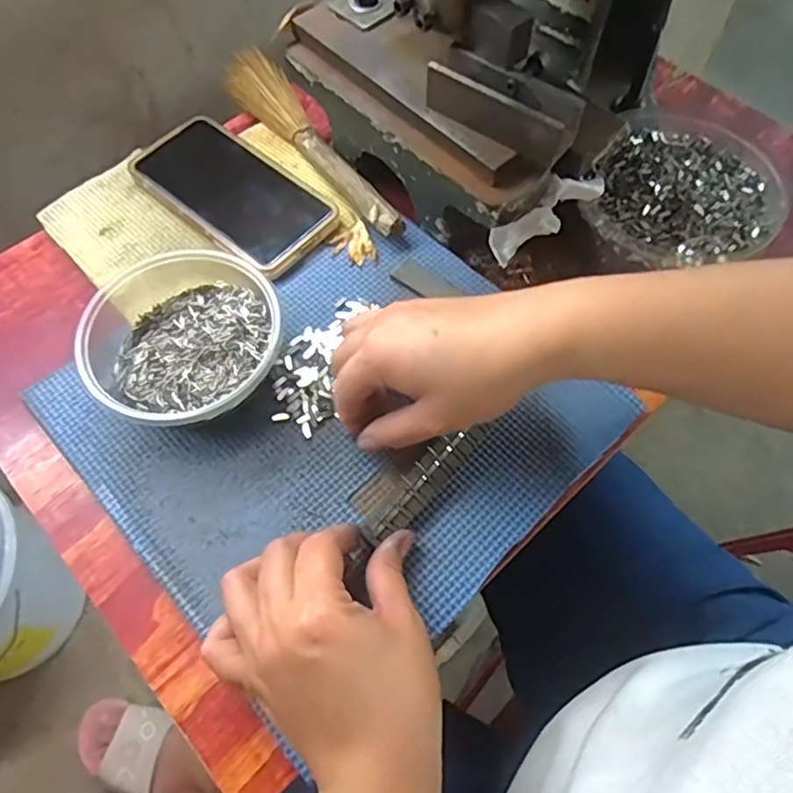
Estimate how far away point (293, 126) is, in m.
0.454
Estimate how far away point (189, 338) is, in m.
0.347
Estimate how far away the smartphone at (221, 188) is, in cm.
44.5
